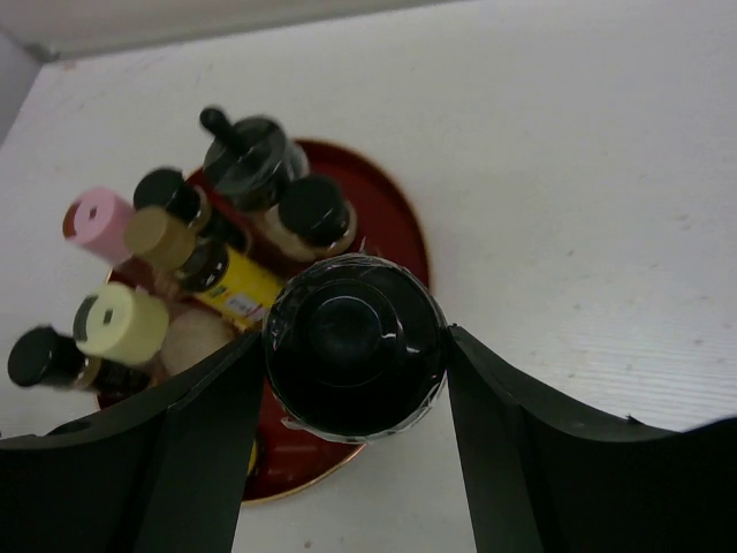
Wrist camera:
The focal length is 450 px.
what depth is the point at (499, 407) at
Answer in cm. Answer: 8.7cm.
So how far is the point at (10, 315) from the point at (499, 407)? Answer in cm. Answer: 55.4cm.
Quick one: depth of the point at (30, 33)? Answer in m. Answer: 0.643m.
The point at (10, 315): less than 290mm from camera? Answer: No.
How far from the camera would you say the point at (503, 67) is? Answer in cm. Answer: 40.0cm.
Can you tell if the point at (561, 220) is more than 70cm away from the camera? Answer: No.
